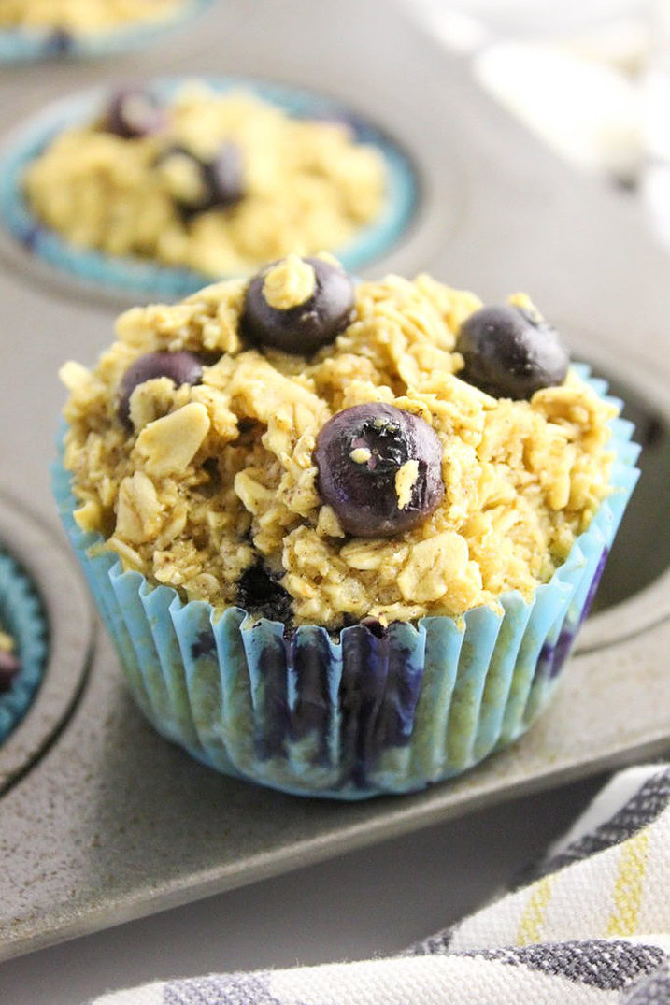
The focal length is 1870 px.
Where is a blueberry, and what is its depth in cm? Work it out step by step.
Location: (377, 469)
Edge pixels: (345, 409), (411, 526)
Apparent size = √((411 − 345)² + (526 − 409)²) = 134 px
Real size ≈ 1.5 cm
Depth = focal length × real size / apparent size = 1870 × 1.5 / 134 = 20.9 cm
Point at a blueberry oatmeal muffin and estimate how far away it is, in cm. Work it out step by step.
Location: (340, 519)
Edge pixels: (64, 463), (598, 571)
Apparent size = √((598 − 64)² + (571 − 463)²) = 545 px
Real size ≈ 6.6 cm
Depth = focal length × real size / apparent size = 1870 × 6.6 / 545 = 22.6 cm
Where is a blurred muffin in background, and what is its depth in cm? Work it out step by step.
Location: (205, 182)
Edge pixels: (24, 179), (386, 185)
Apparent size = √((386 − 24)² + (185 − 179)²) = 362 px
Real size ≈ 6.6 cm
Depth = focal length × real size / apparent size = 1870 × 6.6 / 362 = 34.1 cm
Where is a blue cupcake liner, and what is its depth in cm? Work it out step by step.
Location: (353, 675)
Edge pixels: (133, 687), (566, 652)
Apparent size = √((566 − 133)² + (687 − 652)²) = 434 px
Real size ≈ 5.4 cm
Depth = focal length × real size / apparent size = 1870 × 5.4 / 434 = 23.3 cm
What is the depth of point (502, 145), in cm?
38.4
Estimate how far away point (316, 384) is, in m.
0.230
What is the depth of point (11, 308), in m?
0.322
